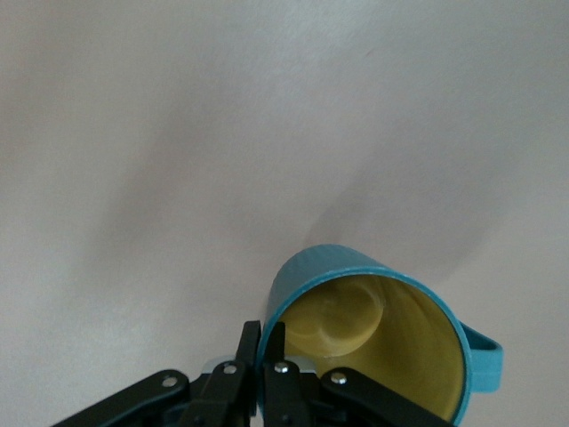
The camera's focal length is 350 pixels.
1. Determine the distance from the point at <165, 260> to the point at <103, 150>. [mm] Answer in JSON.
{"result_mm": 89}
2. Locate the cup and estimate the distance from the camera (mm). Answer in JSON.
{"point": [373, 342], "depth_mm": 206}
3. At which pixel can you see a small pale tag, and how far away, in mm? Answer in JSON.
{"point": null, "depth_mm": null}
